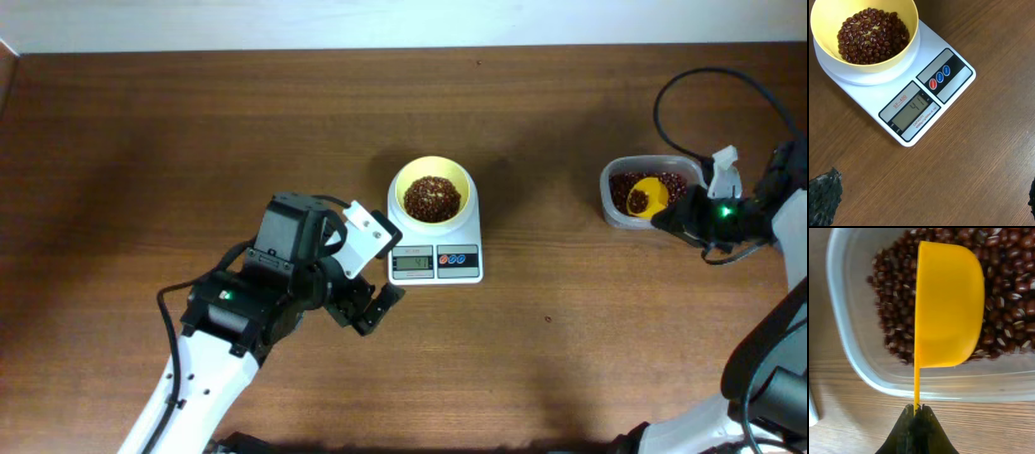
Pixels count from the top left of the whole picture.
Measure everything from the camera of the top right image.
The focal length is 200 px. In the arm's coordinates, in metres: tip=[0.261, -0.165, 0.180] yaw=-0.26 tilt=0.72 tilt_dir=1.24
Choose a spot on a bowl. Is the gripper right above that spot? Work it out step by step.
Bowl: at (866, 37)
Spot straight below the gripper: (928, 173)
Offset right in the picture ≈ -0.086 m
Offset up in the picture ≈ 0.173 m
Picture right, in the arm's axes = (cos(yaw), sin(yaw)) = (cos(-0.26), sin(-0.26)) = (0.966, -0.257)
Picture up, in the arm's axes = (-sin(yaw), cos(yaw)) = (0.257, 0.966)
Move = offset right · picture right + offset up · picture up = -0.086 · (0.966, -0.257) + 0.173 · (0.257, 0.966) = (-0.039, 0.189) m
Target = tip + move = (0.261, -0.165) + (-0.039, 0.189) = (0.222, 0.024) m
Length of the move = √((-0.039)² + 0.189²) = 0.193 m
Lined up (within 0.02 m)? 0.193 ≥ 0.02, so no
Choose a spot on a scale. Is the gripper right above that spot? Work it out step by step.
Scale: at (912, 112)
Spot straight below the gripper: (928, 173)
Offset right in the picture ≈ -0.024 m
Offset up in the picture ≈ 0.079 m
Picture right, in the arm's axes = (cos(yaw), sin(yaw)) = (cos(-0.26), sin(-0.26)) = (0.966, -0.257)
Picture up, in the arm's axes = (-sin(yaw), cos(yaw)) = (0.257, 0.966)
Move = offset right · picture right + offset up · picture up = -0.024 · (0.966, -0.257) + 0.079 · (0.257, 0.966) = (-0.003, 0.082) m
Target = tip + move = (0.261, -0.165) + (-0.003, 0.082) = (0.258, -0.083) m
Length of the move = √((-0.003)² + 0.082²) = 0.082 m
Lined up (within 0.02 m)? 0.082 ≥ 0.02, so no
